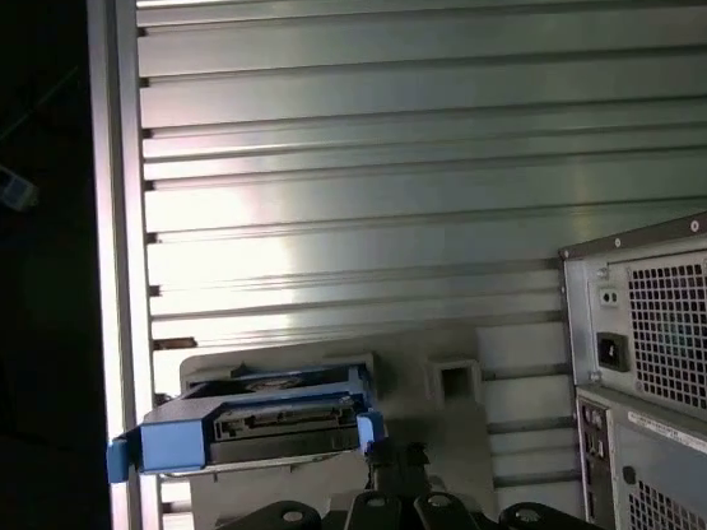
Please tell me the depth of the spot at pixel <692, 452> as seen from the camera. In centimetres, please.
23.7
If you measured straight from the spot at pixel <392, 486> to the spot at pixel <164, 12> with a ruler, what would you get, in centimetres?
39.3
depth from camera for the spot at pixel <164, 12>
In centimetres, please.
39.0
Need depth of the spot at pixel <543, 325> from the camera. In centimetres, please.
37.4
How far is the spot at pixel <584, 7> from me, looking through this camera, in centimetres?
39.2
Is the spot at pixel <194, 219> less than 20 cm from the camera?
No.
